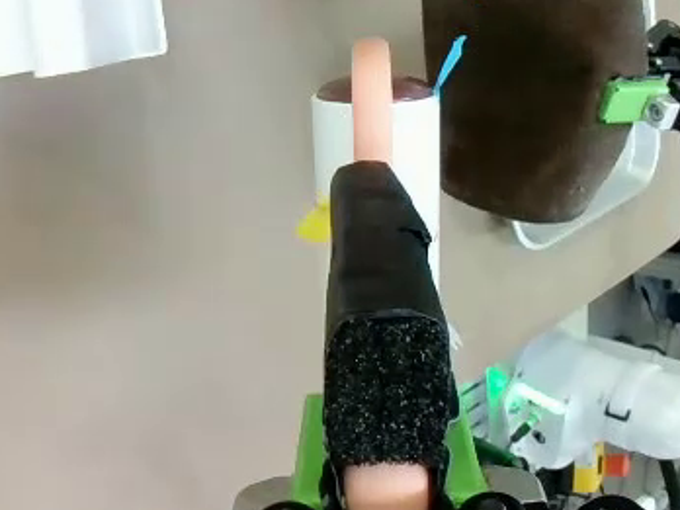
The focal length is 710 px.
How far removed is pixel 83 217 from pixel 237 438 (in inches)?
7.73

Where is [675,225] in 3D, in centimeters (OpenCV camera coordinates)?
(45.2, -3.4, 88.7)

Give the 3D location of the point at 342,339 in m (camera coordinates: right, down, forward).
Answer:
(0.000, 0.012, 0.103)

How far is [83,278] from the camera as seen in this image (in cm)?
39.4

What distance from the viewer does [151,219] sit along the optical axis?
0.41 meters

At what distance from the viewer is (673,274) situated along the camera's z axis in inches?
77.06

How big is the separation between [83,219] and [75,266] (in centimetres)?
2.8

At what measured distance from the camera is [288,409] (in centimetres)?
51.4

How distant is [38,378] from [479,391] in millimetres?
640

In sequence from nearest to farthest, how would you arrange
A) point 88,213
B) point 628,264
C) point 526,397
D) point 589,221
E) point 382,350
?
point 382,350
point 88,213
point 589,221
point 628,264
point 526,397

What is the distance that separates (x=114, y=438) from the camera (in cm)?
42.7

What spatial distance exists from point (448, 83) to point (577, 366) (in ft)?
1.98

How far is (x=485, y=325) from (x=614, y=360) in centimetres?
31.9

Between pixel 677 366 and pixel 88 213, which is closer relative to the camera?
pixel 88 213

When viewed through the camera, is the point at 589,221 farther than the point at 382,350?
Yes

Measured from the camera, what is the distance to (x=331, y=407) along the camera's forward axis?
0.10 meters

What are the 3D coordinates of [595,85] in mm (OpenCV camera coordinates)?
(128, -83, 332)

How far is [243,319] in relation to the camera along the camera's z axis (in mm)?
473

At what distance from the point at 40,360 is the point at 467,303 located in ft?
1.22

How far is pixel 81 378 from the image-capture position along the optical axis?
1.328ft

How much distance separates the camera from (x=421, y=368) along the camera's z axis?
10.4 cm

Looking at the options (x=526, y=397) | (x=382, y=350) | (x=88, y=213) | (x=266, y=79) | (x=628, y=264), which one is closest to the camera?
(x=382, y=350)

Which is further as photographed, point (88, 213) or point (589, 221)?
point (589, 221)
